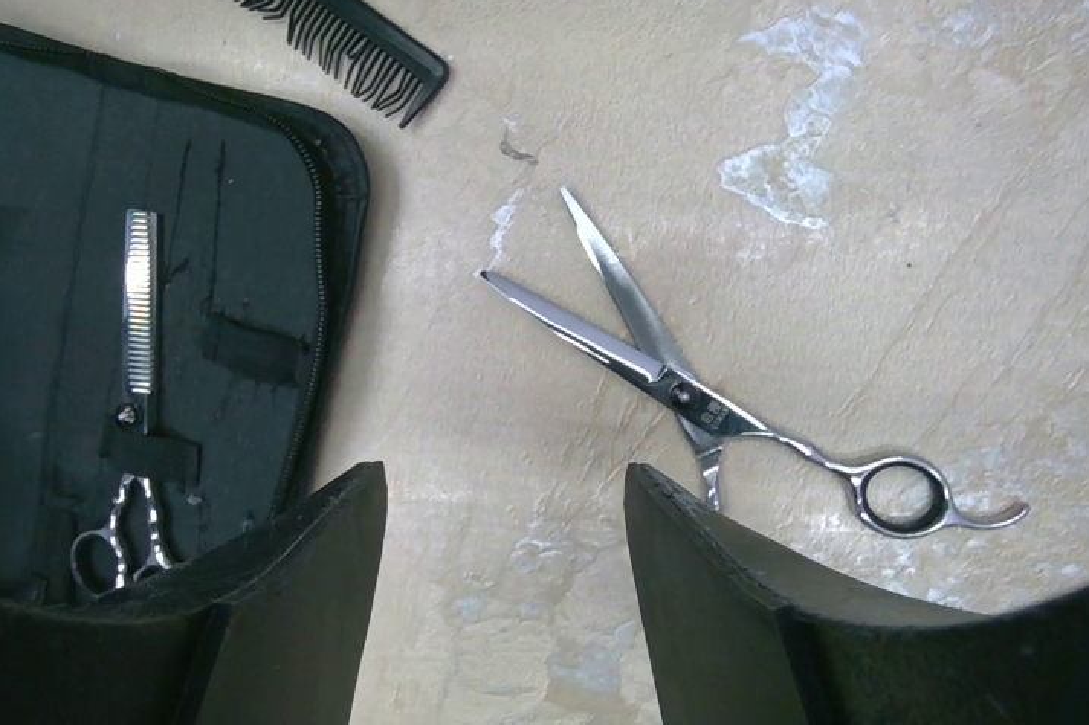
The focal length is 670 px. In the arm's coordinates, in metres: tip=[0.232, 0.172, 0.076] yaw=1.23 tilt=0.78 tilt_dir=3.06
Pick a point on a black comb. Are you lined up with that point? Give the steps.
Black comb: at (344, 37)
Going straight down, the gripper lands at: (554, 436)
Gap right in the image ≈ -0.067 m
Gap up in the image ≈ 0.127 m
Image right, in the arm's axes = (cos(yaw), sin(yaw)) = (cos(1.23), sin(1.23)) = (0.334, 0.942)
Image up, in the arm's axes = (-sin(yaw), cos(yaw)) = (-0.942, 0.334)
Move = gap right × image right + gap up × image up = -0.067 × (0.334, 0.942) + 0.127 × (-0.942, 0.334) = (-0.142, -0.021) m
New position = tip + move = (0.232, 0.172) + (-0.142, -0.021) = (0.090, 0.151) m
Length of the move = √((-0.142)² + (-0.021)²) = 0.144 m
Lined up (within 0.02 m)? 0.144 ≥ 0.02, so no
